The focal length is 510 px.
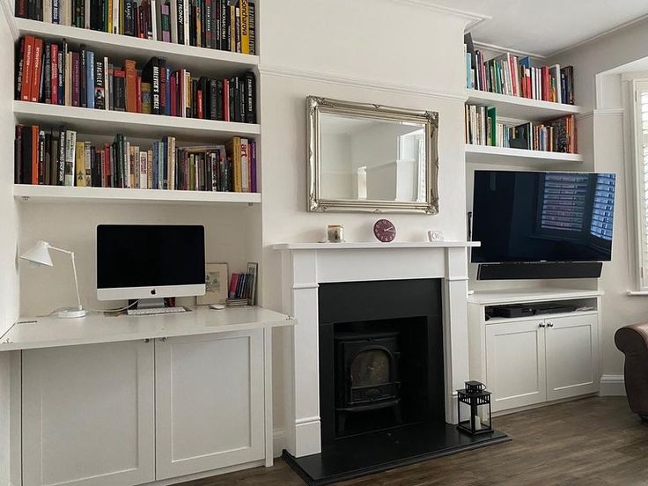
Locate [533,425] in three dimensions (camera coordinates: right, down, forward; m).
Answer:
(1.38, 1.21, 3.33)

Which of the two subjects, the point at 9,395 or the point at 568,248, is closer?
the point at 9,395

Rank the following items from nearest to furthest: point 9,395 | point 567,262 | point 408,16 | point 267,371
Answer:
point 9,395 → point 267,371 → point 408,16 → point 567,262

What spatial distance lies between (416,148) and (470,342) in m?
1.38

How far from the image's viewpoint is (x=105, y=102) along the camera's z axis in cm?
264

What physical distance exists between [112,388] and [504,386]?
2.56 meters

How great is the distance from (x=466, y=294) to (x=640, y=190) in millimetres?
1796

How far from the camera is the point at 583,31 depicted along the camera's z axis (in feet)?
12.8

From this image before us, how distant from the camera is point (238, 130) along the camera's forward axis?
287cm

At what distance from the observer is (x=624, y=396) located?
3930mm

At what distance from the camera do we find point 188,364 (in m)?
2.58

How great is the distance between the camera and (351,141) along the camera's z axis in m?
3.14

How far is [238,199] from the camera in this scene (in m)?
2.86

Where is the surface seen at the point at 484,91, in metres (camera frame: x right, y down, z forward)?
(1.20, -1.14, 3.78)

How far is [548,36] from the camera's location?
3.97 m

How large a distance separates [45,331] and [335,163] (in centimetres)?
180

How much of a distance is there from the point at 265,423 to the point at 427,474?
893mm

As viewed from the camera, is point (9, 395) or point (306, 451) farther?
point (306, 451)

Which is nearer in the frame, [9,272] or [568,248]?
[9,272]

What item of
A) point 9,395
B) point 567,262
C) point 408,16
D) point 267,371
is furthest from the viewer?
point 567,262

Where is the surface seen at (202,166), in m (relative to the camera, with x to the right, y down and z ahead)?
(-0.69, -0.44, 2.89)

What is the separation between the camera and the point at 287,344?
2.90 meters

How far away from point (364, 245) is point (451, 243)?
66 centimetres
